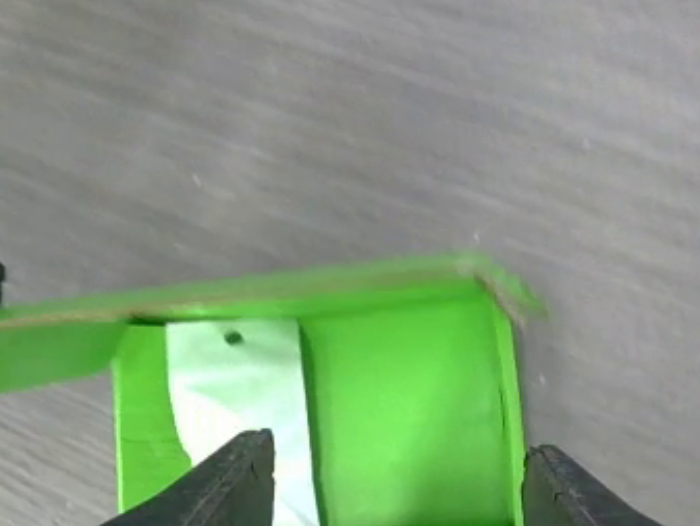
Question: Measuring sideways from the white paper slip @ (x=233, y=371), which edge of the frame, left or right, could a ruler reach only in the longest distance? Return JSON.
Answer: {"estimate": "right"}

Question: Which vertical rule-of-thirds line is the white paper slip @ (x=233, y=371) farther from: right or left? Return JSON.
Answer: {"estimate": "right"}

